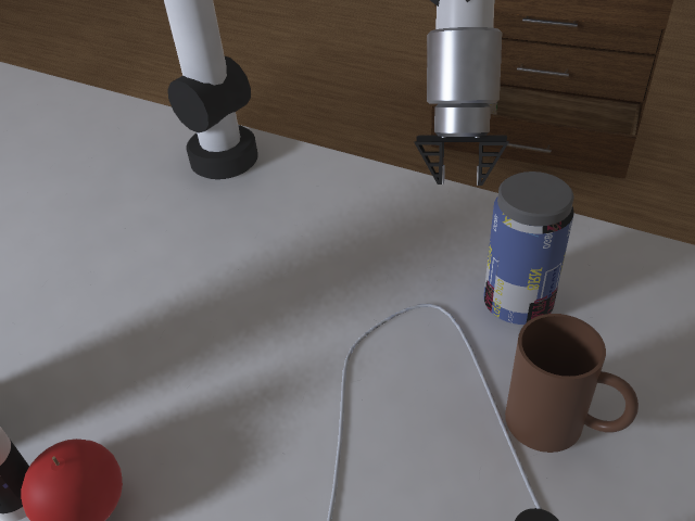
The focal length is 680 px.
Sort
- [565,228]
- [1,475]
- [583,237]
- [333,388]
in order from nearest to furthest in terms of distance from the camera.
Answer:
[1,475], [565,228], [333,388], [583,237]

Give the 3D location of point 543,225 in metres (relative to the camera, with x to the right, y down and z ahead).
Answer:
(0.181, -0.033, 0.626)

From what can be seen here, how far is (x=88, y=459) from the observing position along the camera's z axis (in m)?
0.56

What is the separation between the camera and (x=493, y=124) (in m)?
2.09

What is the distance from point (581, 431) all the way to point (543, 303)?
0.459ft

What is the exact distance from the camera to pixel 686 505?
0.57 metres

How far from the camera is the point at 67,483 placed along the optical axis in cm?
54.0

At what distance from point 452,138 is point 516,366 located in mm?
255

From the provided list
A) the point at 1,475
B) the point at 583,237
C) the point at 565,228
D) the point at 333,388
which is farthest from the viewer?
the point at 583,237

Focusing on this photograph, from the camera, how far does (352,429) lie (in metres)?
0.64

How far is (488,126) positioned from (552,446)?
320 millimetres

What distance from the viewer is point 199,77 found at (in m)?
0.86

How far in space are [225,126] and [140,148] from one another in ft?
0.59

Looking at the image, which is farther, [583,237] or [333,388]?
[583,237]

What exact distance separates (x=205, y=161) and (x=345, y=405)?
16.97 inches

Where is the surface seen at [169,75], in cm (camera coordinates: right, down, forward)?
(-71.6, -74.7, 273.2)

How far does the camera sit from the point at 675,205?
6.416ft

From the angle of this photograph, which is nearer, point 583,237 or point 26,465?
point 26,465

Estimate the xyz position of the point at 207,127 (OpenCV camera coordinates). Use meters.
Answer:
(-0.183, -0.175, 0.890)

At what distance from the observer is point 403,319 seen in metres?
0.74

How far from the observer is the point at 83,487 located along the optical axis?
54.3 centimetres

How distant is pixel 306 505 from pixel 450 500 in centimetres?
12.4
